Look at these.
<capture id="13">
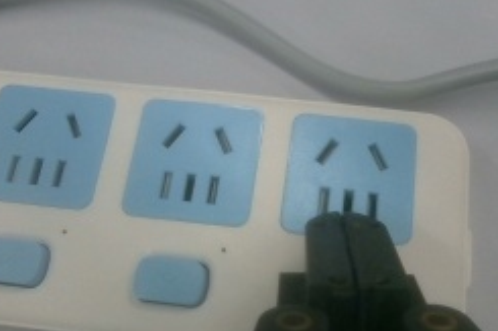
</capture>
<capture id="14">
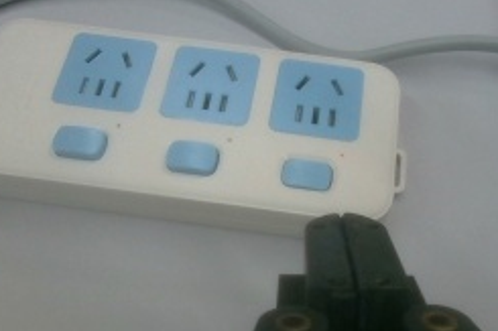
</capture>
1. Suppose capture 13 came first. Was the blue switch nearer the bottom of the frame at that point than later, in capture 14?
yes
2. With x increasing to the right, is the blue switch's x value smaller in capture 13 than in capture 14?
no
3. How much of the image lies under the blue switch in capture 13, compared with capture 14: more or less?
less
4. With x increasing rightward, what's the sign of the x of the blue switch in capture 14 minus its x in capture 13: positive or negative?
negative
